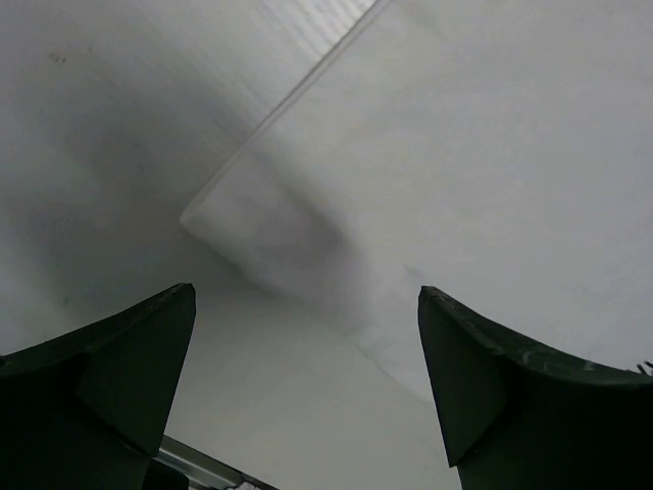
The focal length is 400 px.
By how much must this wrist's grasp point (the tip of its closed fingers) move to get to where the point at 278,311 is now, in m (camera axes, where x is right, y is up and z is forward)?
(-0.016, -0.016, 0.057)

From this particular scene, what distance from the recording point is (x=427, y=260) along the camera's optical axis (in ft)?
0.68

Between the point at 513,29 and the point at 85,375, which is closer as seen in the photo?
the point at 85,375

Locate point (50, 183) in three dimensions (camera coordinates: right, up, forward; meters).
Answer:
(-0.109, 0.027, 0.161)

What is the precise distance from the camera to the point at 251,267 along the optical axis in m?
0.19

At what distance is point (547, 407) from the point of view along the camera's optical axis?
0.06 meters

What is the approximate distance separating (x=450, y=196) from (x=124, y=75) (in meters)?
0.15

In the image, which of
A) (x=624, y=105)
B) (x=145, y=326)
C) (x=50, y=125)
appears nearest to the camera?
(x=145, y=326)

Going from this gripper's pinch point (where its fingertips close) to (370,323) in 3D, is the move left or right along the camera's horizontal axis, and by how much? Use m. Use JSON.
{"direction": "right", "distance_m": 0.034}

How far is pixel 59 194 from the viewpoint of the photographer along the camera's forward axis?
6.42 inches

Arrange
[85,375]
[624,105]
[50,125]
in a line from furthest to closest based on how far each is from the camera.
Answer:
[624,105], [50,125], [85,375]

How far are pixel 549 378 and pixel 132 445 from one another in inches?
3.85

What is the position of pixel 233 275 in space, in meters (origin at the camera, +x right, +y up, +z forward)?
(-0.041, -0.013, 0.192)

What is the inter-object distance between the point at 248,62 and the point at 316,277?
0.332 ft

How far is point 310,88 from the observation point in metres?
0.16

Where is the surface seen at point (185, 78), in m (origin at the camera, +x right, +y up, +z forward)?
(-0.051, 0.065, 0.151)

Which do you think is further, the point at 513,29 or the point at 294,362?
the point at 294,362

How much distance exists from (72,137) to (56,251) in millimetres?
52

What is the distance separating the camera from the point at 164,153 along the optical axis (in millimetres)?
163

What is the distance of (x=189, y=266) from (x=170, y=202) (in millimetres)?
32

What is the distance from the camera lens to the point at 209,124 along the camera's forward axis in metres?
0.16

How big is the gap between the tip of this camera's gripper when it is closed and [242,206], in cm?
5.4

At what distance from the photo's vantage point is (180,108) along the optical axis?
15.6 cm

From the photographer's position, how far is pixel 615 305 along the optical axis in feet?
0.80

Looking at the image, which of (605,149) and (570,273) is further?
(570,273)

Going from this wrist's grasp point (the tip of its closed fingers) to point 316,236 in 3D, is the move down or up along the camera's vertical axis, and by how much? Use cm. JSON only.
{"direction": "up", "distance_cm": 2.3}

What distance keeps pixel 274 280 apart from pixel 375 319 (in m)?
0.06
